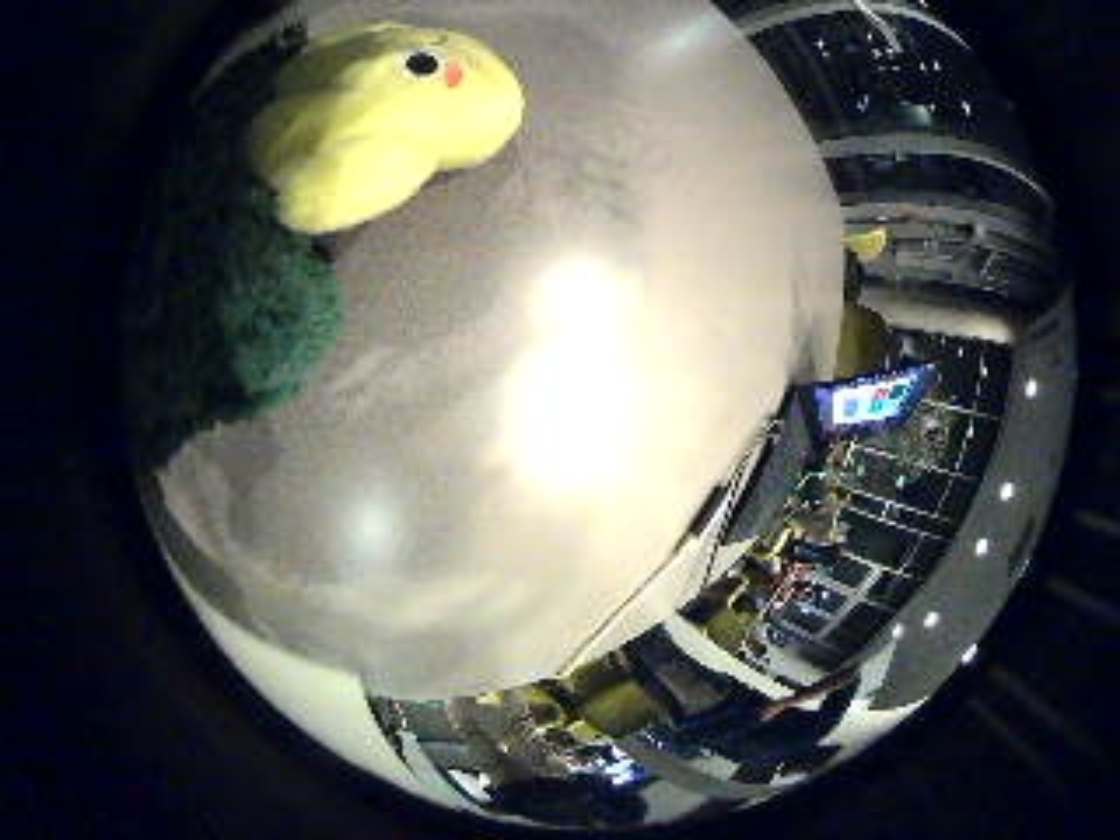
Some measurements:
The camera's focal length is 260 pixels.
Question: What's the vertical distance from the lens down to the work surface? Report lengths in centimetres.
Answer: The camera is at 11.4 centimeters.

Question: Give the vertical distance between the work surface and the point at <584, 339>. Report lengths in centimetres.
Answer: Its height is 0.0 centimeters.

